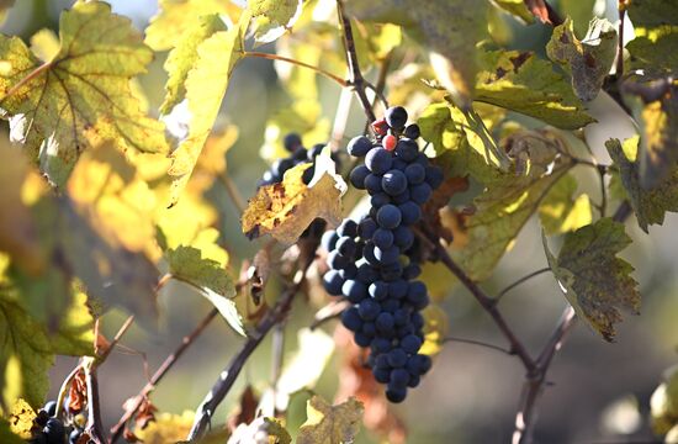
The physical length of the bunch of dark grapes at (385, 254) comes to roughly 17.9 centimetres.
